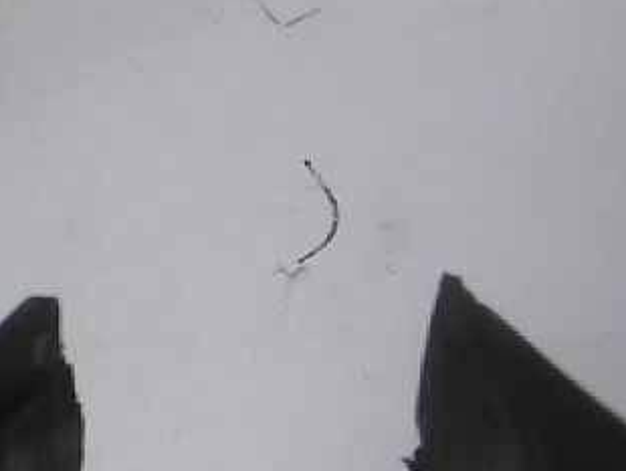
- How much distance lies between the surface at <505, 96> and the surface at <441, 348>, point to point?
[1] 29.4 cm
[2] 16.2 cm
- 1
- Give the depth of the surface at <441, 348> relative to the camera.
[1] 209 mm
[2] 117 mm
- 2
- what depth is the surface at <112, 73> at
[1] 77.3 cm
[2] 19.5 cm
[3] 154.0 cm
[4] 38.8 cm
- 4
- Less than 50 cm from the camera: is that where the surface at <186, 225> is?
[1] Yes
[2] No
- 1
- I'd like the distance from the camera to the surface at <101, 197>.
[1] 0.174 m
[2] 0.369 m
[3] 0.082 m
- 2
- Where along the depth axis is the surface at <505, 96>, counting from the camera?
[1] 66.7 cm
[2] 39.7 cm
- 2
